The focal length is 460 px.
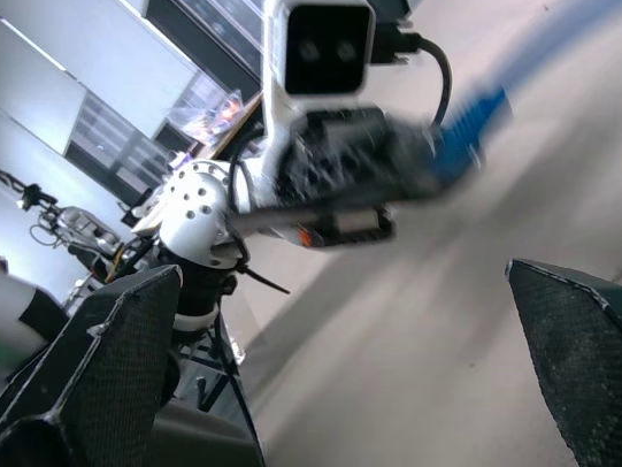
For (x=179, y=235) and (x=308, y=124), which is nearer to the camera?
(x=308, y=124)

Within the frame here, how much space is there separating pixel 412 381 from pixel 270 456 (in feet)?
0.343

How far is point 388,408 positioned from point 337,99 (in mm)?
146

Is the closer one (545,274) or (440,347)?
(545,274)

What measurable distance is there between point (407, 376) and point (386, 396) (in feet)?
0.046

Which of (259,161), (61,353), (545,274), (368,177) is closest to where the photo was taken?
(61,353)

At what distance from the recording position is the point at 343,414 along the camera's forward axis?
0.231 m

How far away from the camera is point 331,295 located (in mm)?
319

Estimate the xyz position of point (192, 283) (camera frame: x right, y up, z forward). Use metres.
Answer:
(-0.081, -0.034, 0.309)

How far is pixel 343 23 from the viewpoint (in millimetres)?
198

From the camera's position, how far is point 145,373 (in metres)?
0.080

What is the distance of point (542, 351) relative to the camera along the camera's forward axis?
3.49 inches

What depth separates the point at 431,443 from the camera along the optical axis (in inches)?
7.06

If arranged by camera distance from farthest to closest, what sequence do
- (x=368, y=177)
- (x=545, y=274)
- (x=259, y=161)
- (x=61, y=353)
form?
(x=259, y=161)
(x=368, y=177)
(x=545, y=274)
(x=61, y=353)

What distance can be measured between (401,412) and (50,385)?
0.172m

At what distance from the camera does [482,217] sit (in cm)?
24.0

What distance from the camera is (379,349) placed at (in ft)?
0.789

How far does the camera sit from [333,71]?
0.207m

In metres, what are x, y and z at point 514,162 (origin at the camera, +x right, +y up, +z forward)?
(0.111, 0.039, 0.248)

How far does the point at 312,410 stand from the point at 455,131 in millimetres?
170

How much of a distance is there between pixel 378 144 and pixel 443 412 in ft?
0.365

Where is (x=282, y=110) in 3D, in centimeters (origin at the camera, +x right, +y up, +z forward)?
(-1.4, 5.8, 21.5)
